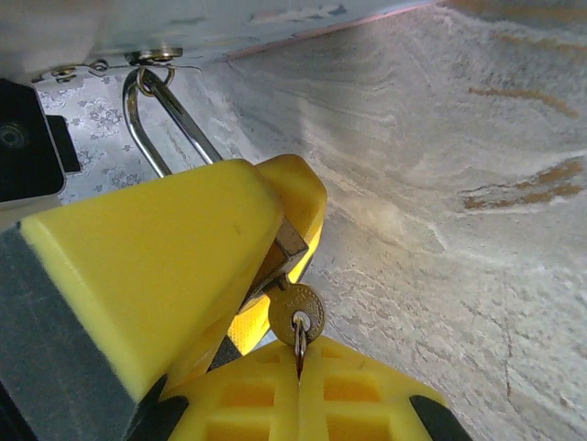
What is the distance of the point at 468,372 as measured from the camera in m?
0.089

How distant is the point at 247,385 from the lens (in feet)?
0.235

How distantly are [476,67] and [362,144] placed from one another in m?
0.037

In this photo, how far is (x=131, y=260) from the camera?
0.188 ft

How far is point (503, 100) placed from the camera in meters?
0.062

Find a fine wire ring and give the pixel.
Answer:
(300, 342)

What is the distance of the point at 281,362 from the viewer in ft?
0.253

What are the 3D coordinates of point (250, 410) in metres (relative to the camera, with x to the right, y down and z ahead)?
(-0.007, 0.032, 0.060)

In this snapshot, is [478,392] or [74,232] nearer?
[74,232]

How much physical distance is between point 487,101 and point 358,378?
5.8 centimetres

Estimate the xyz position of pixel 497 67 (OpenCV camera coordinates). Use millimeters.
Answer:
(35, -26, 61)

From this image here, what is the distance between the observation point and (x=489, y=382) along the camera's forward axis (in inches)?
3.30

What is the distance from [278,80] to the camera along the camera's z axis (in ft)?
0.415

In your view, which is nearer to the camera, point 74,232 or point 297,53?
point 74,232

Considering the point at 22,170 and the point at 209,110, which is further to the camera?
the point at 209,110

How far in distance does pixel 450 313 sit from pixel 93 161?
0.673 m

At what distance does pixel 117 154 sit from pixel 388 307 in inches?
25.50

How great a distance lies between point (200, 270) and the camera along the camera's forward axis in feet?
0.198
